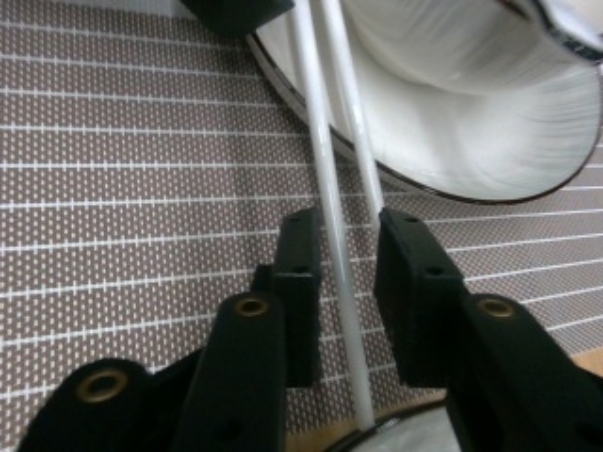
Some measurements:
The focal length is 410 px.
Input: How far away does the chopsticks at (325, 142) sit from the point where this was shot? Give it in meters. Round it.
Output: 0.11 meters
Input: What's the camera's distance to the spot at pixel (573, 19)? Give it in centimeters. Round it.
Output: 9 centimeters
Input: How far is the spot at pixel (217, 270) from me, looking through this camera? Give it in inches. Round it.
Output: 5 inches
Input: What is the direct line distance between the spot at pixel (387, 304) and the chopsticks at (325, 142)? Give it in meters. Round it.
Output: 0.04 meters
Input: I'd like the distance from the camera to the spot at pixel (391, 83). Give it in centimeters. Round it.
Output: 18 centimeters
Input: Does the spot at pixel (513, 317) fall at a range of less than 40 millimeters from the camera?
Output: No
